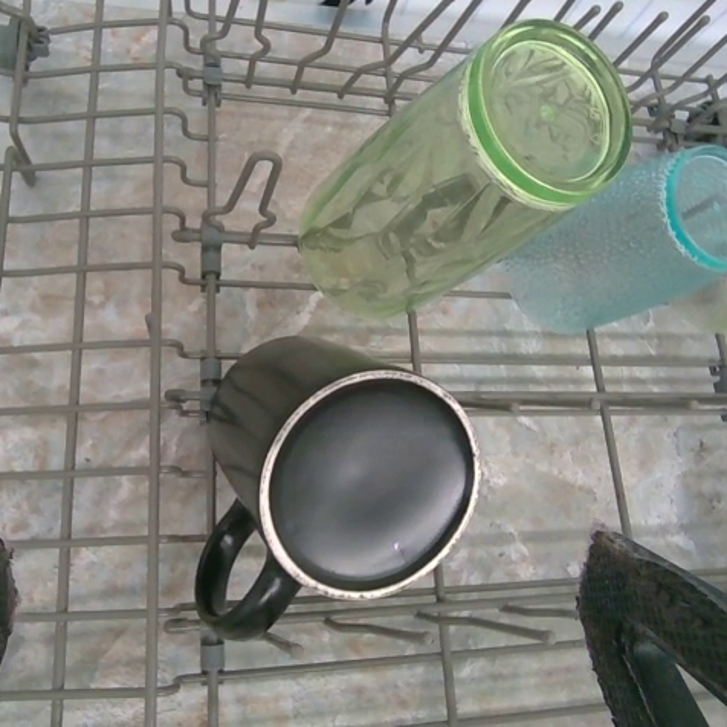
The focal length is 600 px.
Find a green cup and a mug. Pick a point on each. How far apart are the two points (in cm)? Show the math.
Green cup: pixel (475, 170), depth ~ 19.2 cm
Mug: pixel (368, 484), depth ~ 20.0 cm
Gap across the image ~ 10.8 cm
Depth gap = 20.0 - 19.2 = 0.8 cm
Total distance = sqrt(gap across the image**2 + depth gap**2) = sqrt(10.8**2 + 0.8**2) = 10.8 cm
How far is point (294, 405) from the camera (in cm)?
19.1
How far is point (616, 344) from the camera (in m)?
0.387
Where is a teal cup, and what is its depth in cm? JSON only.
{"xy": [636, 239], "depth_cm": 25.6}
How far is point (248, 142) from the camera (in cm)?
37.9
